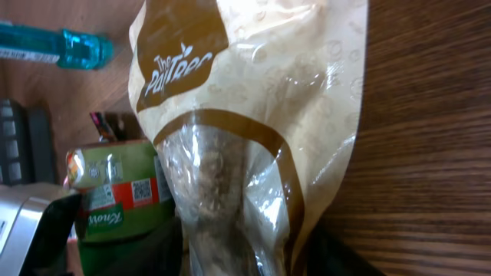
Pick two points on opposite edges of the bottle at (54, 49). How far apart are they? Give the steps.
Actual size ≈ 3.1 cm
Endpoints: (53, 63), (57, 32)
Size in pixels = √((57 − 53)² + (63 − 32)²) = 31 px
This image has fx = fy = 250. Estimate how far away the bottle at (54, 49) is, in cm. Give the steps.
Depth = focal length × actual size ÷ size in pixels = 250 × 3.1 ÷ 31 = 25.0 cm
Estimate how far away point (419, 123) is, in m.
0.09
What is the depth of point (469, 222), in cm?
8.6
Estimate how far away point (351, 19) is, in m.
0.10
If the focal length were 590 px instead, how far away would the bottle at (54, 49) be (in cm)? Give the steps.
Depth = focal length × actual size ÷ size in pixels = 590 × 3.1 ÷ 31 = 59.0 cm
